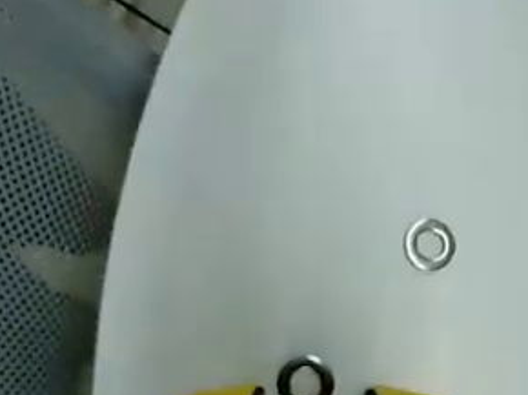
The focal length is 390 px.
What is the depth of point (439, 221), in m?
0.137
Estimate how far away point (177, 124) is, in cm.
15.1
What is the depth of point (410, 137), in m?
0.147
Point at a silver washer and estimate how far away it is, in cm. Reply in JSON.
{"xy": [426, 224], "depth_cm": 13.7}
